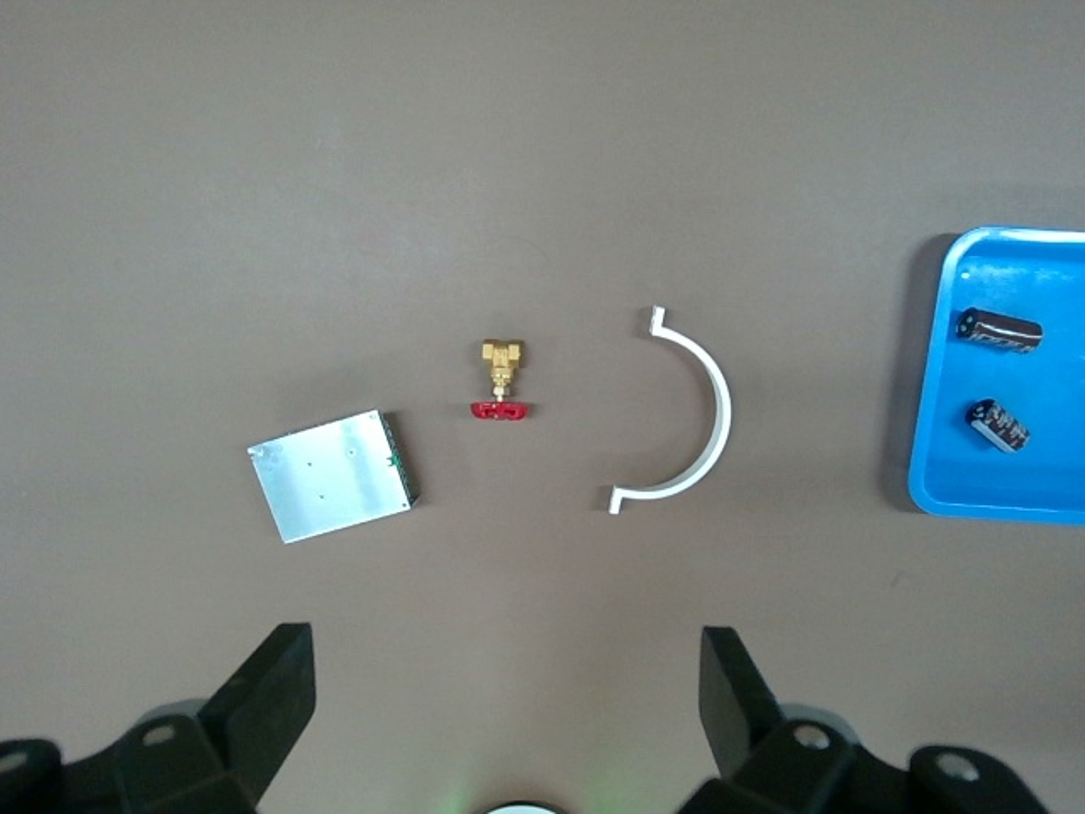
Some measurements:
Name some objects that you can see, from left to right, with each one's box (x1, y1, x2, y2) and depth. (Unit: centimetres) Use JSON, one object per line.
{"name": "silver metal box", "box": [249, 410, 417, 543], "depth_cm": 61.0}
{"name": "brass valve", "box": [481, 339, 524, 402], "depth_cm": 60.0}
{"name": "white curved handle", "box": [609, 305, 732, 514], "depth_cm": 60.8}
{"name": "blue plastic tray", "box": [909, 227, 1085, 524], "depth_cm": 59.9}
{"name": "black cylindrical capacitor", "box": [956, 309, 1043, 353], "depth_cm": 58.3}
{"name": "black cylindrical capacitor", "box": [966, 399, 1031, 453], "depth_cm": 59.7}

